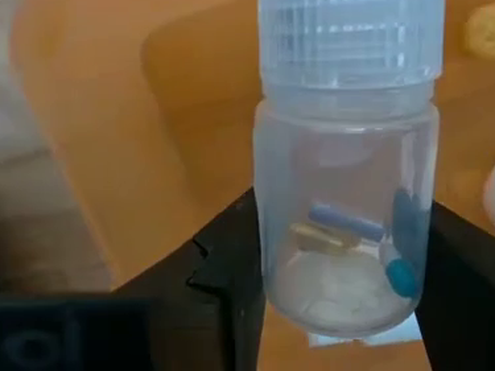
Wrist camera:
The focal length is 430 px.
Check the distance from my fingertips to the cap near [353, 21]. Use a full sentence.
The distance separating the cap near [353, 21] from the fingertips is 5.5 centimeters.
